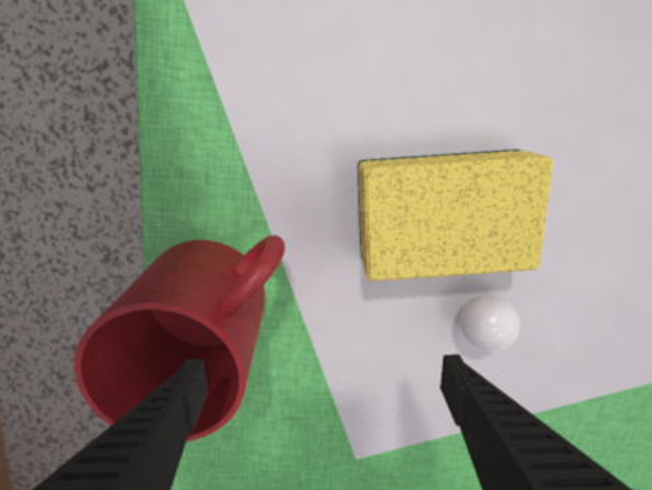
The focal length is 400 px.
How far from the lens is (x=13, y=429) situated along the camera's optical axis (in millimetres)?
1175

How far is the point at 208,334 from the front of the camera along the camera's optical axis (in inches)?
10.41

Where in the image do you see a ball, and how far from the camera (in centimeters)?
(490,323), 23.6 centimeters

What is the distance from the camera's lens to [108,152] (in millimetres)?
918

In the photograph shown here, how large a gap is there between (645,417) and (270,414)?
28.5 cm

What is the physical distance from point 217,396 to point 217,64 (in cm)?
17.7

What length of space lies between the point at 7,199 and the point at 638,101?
117.5cm

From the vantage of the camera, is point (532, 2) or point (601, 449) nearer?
point (532, 2)

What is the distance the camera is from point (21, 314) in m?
1.05

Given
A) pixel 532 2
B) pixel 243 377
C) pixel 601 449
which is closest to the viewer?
pixel 243 377

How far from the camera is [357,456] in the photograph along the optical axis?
309 mm

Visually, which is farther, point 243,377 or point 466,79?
point 466,79

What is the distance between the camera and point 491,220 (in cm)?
21.1

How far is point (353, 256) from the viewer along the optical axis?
9.96 inches

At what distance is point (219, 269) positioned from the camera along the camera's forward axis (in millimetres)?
216

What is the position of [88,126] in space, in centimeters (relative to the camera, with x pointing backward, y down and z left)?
(-89.8, -26.5, 52.9)

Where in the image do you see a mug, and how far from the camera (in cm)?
[172,337], 26.2 cm

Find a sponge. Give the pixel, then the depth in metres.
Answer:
(452,213), 0.209 metres

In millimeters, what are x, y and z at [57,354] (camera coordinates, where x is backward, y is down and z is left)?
(-1093, 297, 732)

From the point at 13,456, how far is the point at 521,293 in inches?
60.99
